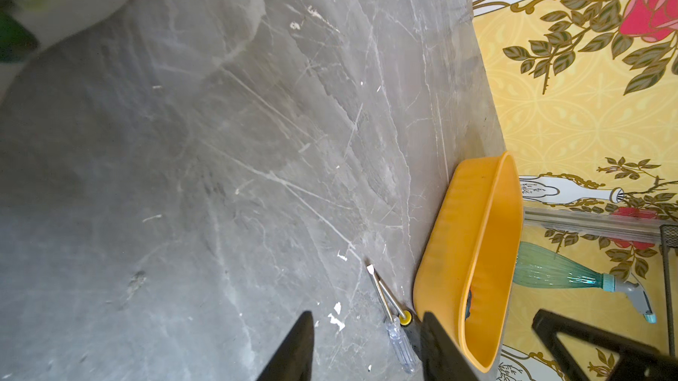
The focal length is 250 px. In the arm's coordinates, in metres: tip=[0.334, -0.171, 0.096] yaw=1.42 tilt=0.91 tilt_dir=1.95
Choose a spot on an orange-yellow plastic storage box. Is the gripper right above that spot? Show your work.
Orange-yellow plastic storage box: at (471, 253)
Going straight down, the gripper lands at: (253, 264)
Gap right in the image ≈ 0.198 m
Gap up in the image ≈ -0.028 m, ignoring height (the point only appears above the landing spot because of the viewpoint)
Image right, in the arm's axes = (cos(yaw), sin(yaw)) = (cos(1.42), sin(1.42)) = (0.150, 0.989)
Image up, in the arm's axes = (-sin(yaw), cos(yaw)) = (-0.989, 0.150)
Move = gap right * image right + gap up * image up = 0.198 * (0.150, 0.989) + (-0.028) * (-0.989, 0.150) = (0.057, 0.192) m
Goal = tip + move = (0.334, -0.171) + (0.057, 0.192) = (0.391, 0.021) m
Distance to move = sqrt(0.057^2 + 0.192^2) = 0.200 m
Lined up (within 0.02 m)? 0.200 >= 0.02, so no
